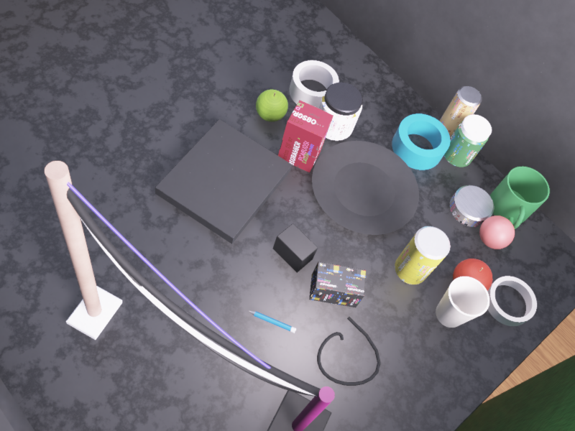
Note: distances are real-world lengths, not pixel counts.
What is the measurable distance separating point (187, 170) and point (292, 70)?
0.38 metres

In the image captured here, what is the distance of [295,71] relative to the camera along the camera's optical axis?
1.36 m

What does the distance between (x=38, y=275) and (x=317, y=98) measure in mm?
658

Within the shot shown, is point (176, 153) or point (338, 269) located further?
point (176, 153)

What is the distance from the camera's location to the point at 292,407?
3.408 ft

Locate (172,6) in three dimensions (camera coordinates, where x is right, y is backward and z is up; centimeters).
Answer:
(-26.6, -145.6, 48.4)

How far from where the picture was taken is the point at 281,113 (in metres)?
1.30

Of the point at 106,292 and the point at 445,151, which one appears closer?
the point at 106,292

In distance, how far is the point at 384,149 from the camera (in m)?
1.34

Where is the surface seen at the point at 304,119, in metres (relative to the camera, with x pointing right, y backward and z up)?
(0.032, -1.200, 0.183)

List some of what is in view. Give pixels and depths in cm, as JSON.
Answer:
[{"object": "box", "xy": [337, 284], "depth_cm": 111.3}]

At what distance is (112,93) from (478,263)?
81.0cm

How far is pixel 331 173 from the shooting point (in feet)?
4.24

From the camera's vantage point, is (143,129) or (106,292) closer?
(106,292)

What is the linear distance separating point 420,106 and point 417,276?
453mm

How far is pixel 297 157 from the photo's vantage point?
126.8 centimetres

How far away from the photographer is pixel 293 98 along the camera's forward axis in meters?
1.38

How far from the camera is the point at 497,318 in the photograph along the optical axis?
119.4 cm
